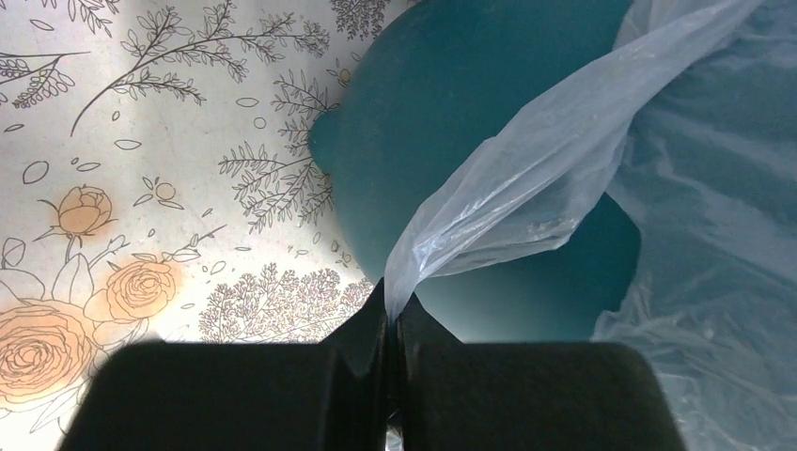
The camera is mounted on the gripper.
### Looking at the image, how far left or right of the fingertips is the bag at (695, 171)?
89 mm right

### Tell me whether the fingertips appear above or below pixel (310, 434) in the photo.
above

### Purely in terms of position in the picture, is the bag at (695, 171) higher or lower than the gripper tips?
higher

